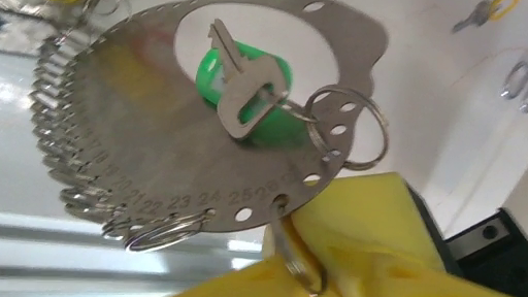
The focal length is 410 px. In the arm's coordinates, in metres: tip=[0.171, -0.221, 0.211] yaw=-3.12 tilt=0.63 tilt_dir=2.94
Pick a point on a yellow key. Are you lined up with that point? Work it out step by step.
Yellow key: at (489, 7)
Where the gripper would land if it went straight down: (329, 271)
Offset right in the image ≈ 0.336 m
Offset up in the image ≈ -0.050 m, after correcting for the viewing angle (in raw pixels, the point is above the landing spot)
Image right, in the arm's axes = (cos(yaw), sin(yaw)) = (cos(-3.12), sin(-3.12)) = (-1.000, -0.022)
Image up, in the arm's axes = (-sin(yaw), cos(yaw)) = (0.022, -1.000)
Move = offset right · image right + offset up · image up = 0.336 · (-1.000, -0.022) + (-0.050) · (0.022, -1.000) = (-0.337, 0.043) m
Target = tip + move = (0.171, -0.221) + (-0.337, 0.043) = (-0.166, -0.178) m
Distance to move = √((-0.337)² + 0.043²) = 0.340 m
Lined up (within 0.02 m)? 0.340 ≥ 0.02, so no
